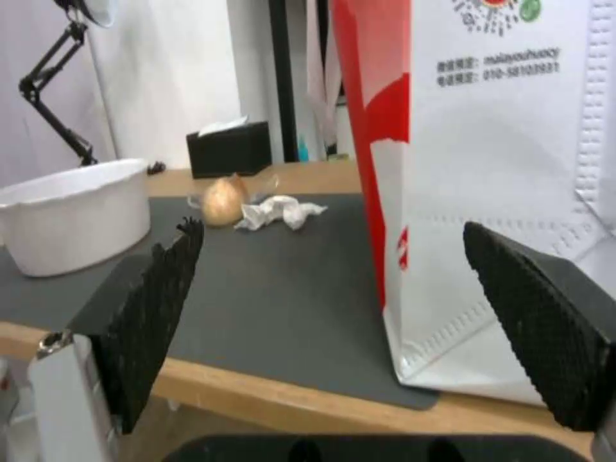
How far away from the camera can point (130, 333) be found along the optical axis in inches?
3.04

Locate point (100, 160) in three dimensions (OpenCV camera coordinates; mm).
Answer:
(-798, -198, 1185)

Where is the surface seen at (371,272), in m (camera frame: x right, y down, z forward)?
(0.072, 0.037, 0.362)

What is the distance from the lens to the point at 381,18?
193 mm

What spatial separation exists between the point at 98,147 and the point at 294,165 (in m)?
0.827

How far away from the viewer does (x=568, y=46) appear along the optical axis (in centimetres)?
15.3

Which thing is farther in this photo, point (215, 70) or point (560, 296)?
point (215, 70)

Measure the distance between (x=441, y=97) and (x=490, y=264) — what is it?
0.332 feet

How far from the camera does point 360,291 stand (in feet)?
1.093

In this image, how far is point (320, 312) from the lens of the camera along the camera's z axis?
313 millimetres

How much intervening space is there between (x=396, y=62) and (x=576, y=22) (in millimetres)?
86

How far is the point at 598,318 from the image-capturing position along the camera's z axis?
72 millimetres

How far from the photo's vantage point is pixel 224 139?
85.6 cm

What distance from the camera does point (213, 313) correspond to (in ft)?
1.113

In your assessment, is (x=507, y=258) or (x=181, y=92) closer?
(x=507, y=258)

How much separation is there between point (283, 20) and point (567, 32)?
0.957 metres

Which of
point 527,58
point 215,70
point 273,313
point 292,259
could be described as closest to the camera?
point 527,58
